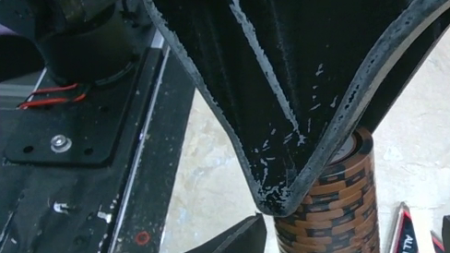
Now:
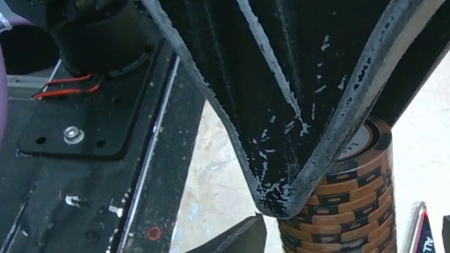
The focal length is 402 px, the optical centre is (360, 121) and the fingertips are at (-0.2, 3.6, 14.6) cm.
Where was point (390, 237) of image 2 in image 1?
[373, 231]
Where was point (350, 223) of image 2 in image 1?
[339, 218]
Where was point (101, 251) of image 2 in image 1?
out of view
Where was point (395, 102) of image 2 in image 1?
[375, 111]
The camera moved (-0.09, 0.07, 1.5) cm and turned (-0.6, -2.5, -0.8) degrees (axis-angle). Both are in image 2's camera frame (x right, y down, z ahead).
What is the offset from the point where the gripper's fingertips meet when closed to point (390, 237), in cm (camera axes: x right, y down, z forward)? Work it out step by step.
In image 1: (373, 231)
Lens distortion: small
Corrected for the turn = (373, 231) rotated by (0.6, 2.5, 0.8) degrees = (389, 227)
Parallax in y = 227 - 237 = -10 px
Pixels from centre = 227 - 121 = 106 px
Depth = (focal length × move down - pixels from centre × move ahead) / parallax = (402 × 0.07 - 106 × 1.5) / (-10) = (28.14 - 159) / (-10) = -130.86 / (-10) = 13.1 cm
Right of the camera = (x - centre x) × depth / focal length = (390 - 360) × 13.1 / 402 = 1.0 cm
Down from the camera = (y - centre y) × depth / focal length = (237 - 121) × 13.1 / 402 = 3.8 cm
From the fingertips = (right, down, depth) - fingertips = (1.0, 3.8, 13.1) - (-0.2, 3.6, 14.6) = (1.2, 0.2, -1.5) cm
Would the fingertips close on that exact spot? yes
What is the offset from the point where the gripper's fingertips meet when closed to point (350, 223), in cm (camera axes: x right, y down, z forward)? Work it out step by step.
In image 1: (339, 218)
Lens distortion: small
Corrected for the turn = (339, 218) rotated by (0.6, 2.5, 0.8) degrees = (355, 213)
Parallax in y = 213 - 223 = -10 px
Pixels from centre = 213 - 121 = 92 px
Depth = (focal length × move down - pixels from centre × move ahead) / parallax = (402 × 0.07 - 92 × 1.5) / (-10) = (28.14 - 138) / (-10) = -109.86 / (-10) = 11.0 cm
Right of the camera = (x - centre x) × depth / focal length = (350 - 360) × 11.0 / 402 = -0.3 cm
Down from the camera = (y - centre y) × depth / focal length = (223 - 121) × 11.0 / 402 = 2.8 cm
From the fingertips = (right, down, depth) - fingertips = (-0.3, 2.8, 11.0) - (-0.2, 3.6, 14.6) = (-0.1, -0.8, -3.6) cm
Would the fingertips close on that exact spot? no
